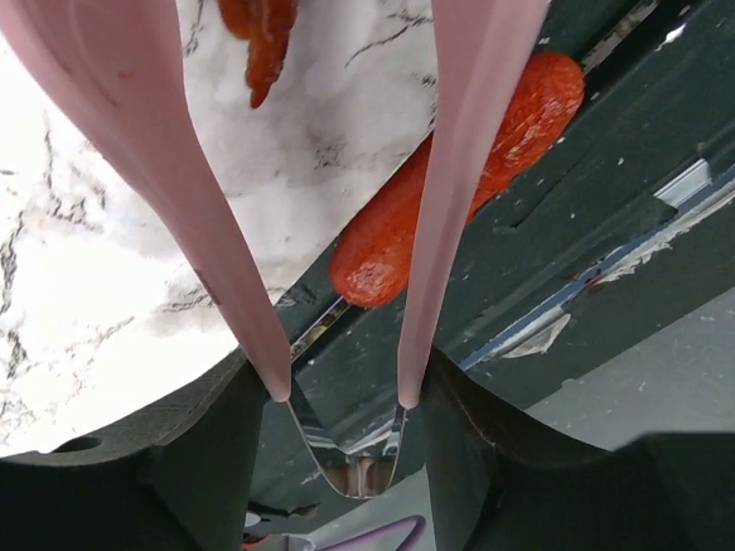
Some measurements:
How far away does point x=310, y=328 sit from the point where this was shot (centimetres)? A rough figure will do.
~20 centimetres

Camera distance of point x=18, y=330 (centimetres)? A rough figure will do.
~17 centimetres

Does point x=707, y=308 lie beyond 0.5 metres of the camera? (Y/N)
N

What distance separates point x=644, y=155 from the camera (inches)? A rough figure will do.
~6 inches

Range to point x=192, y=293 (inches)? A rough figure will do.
~7 inches

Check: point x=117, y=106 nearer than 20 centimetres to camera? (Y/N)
Y

